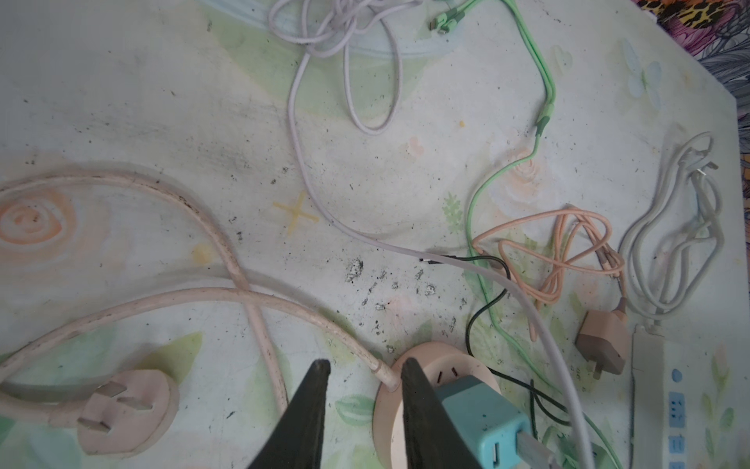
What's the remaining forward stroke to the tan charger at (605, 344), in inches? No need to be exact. 5 in
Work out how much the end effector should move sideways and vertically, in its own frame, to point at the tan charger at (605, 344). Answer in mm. right 244 mm, down 131 mm
